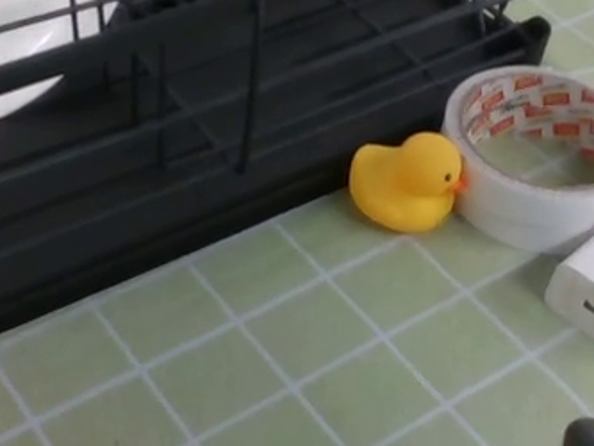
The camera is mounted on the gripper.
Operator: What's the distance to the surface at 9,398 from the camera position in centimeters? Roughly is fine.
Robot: 43 cm
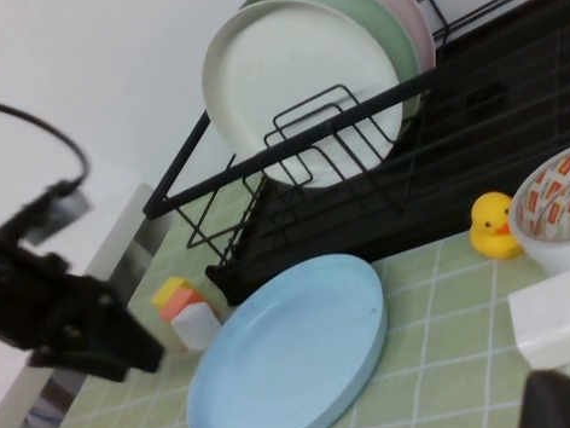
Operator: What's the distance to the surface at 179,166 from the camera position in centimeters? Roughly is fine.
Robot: 70 cm
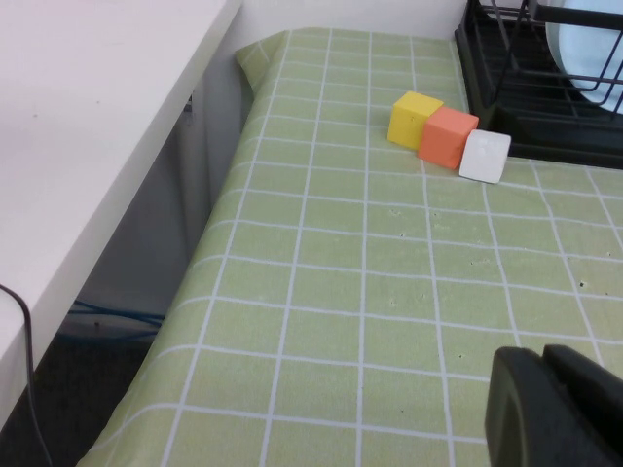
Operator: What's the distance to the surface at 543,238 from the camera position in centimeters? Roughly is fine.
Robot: 45 cm
